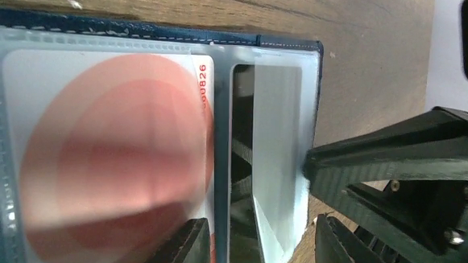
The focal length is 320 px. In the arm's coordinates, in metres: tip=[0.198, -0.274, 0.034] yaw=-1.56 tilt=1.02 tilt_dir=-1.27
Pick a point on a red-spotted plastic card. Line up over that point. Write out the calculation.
Red-spotted plastic card: pixel (111, 127)
Going straight down, the gripper lands at: (218, 221)
Error right in the image ≈ -0.032 m
Error up in the image ≈ 0.037 m
Image right, in the arm's axes = (cos(yaw), sin(yaw)) = (cos(-1.56), sin(-1.56)) = (0.011, -1.000)
Image up, in the arm's axes = (-sin(yaw), cos(yaw)) = (1.000, 0.011)
Move = error right · image right + error up · image up = -0.032 · (0.011, -1.000) + 0.037 · (1.000, 0.011) = (0.037, 0.032) m
Goal = tip + move = (0.198, -0.274) + (0.037, 0.032) = (0.235, -0.242) m
Distance to move = √(0.037² + 0.032²) = 0.049 m
Already lined up (within 0.02 m)? 0.049 ≥ 0.02, so no
